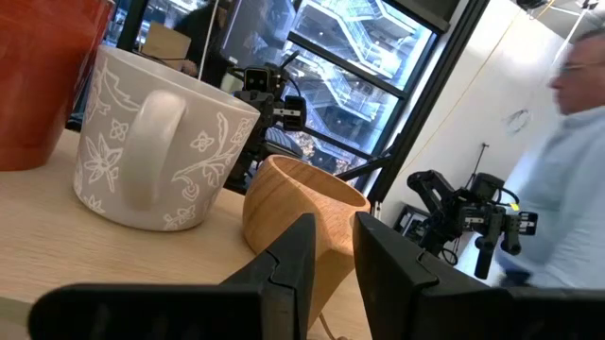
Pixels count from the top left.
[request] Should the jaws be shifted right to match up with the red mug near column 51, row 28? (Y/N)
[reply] N
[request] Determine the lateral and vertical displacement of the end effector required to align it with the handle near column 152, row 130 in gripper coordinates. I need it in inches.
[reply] left: 3 in / up: 1 in
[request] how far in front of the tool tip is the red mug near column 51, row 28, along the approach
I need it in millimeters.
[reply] about 82 mm
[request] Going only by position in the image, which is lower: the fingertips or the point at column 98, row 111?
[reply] the fingertips
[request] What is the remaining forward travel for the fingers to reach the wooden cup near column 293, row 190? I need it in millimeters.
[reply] about 86 mm
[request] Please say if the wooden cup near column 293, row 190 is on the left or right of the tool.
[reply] left
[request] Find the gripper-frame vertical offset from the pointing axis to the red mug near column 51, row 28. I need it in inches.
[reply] up: 3 in
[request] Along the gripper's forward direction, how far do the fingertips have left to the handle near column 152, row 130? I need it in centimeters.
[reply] about 5 cm
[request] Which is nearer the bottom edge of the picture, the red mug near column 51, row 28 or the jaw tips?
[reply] the jaw tips
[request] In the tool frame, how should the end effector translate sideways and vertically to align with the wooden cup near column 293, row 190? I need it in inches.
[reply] left: 1 in / down: 1 in
